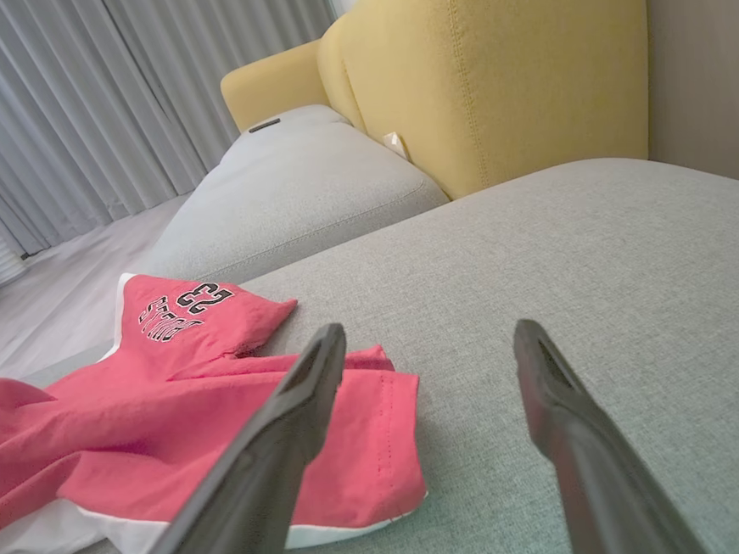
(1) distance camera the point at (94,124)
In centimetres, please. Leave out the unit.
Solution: 343.5
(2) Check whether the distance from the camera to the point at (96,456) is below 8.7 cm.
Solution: no
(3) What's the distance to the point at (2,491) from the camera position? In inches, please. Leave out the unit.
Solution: 8.4
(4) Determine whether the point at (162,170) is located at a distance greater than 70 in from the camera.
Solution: yes
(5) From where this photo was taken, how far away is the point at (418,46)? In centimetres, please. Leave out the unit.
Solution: 61.9
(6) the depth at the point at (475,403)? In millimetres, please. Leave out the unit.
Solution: 199
